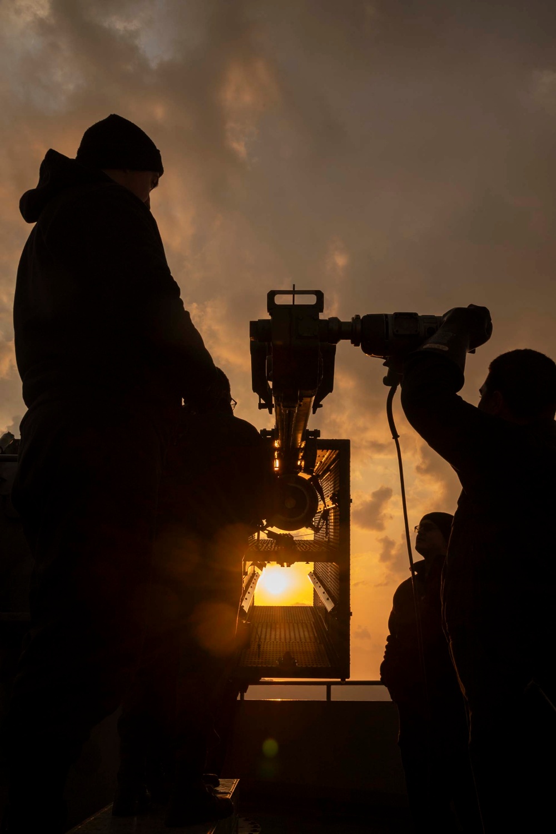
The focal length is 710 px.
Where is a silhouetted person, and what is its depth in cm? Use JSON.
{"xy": [193, 612], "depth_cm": 241.8}
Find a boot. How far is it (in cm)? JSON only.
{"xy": [197, 807], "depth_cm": 205.1}
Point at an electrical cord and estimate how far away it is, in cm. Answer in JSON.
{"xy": [407, 531], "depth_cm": 199.8}
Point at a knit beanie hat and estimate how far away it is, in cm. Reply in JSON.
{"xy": [118, 147], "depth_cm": 198.0}
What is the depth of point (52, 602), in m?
1.443
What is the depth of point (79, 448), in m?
1.523
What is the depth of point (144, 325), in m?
1.689
